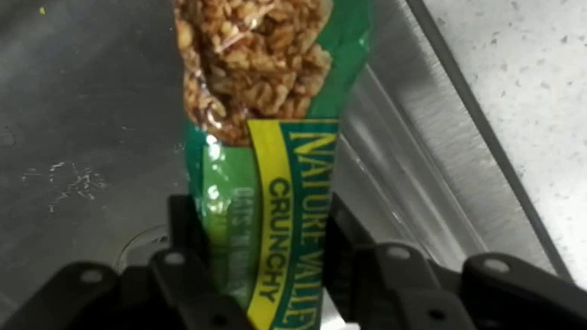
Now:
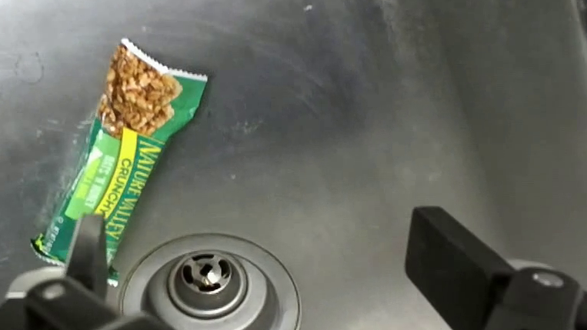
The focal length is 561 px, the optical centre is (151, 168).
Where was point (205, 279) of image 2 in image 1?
hidden
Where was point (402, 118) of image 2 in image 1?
hidden
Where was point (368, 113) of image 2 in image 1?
hidden
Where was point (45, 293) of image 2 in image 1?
on the gripper
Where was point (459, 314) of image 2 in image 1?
on the gripper
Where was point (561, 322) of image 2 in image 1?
on the gripper
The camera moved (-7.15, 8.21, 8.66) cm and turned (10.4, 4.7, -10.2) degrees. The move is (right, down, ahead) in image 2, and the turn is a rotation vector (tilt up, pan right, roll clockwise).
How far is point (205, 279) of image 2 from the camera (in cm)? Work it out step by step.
Same point in image 1: hidden, so can't triangulate
Estimated depth ≈ 36.3 cm
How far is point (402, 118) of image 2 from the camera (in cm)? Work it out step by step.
Same point in image 1: hidden, so can't triangulate
Estimated depth ≈ 30.5 cm
